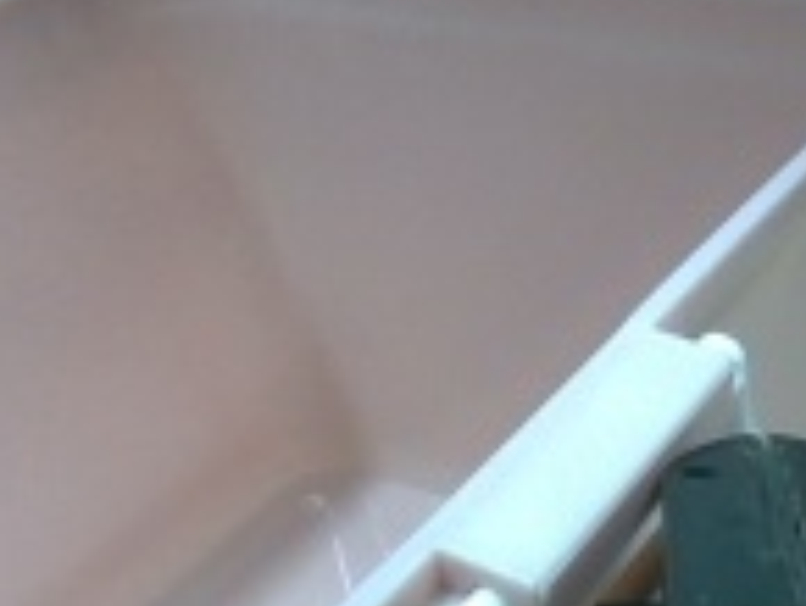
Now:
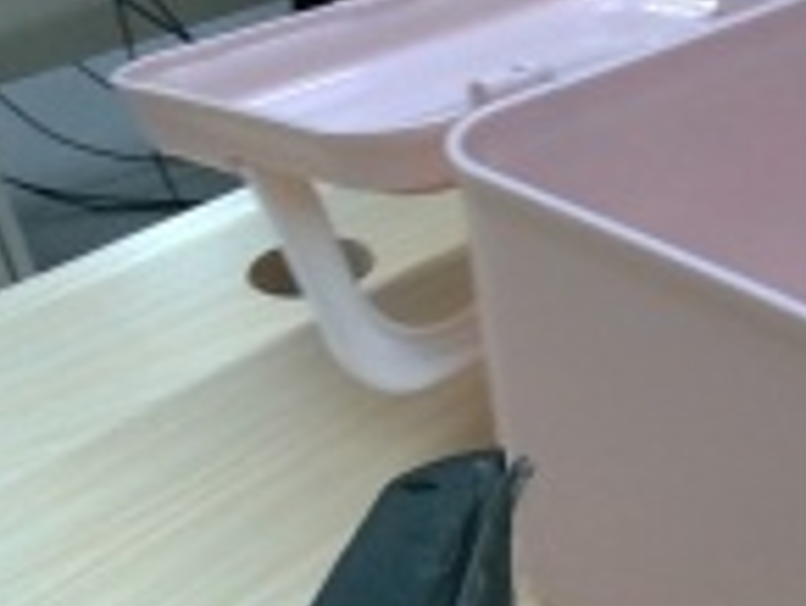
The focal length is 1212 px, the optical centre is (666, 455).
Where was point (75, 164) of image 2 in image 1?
out of view
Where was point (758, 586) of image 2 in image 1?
out of view
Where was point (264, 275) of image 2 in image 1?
out of view
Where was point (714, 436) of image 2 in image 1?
out of view
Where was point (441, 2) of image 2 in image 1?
out of view
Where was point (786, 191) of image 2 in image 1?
out of view
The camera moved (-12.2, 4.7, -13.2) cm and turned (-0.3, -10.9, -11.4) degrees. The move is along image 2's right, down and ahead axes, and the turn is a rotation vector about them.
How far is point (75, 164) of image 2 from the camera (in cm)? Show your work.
In image 1: out of view, so can't triangulate
Depth by eye ≈ 195.9 cm
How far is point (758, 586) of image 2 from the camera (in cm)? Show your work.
In image 1: out of view, so can't triangulate
Depth by eye ≈ 24.2 cm
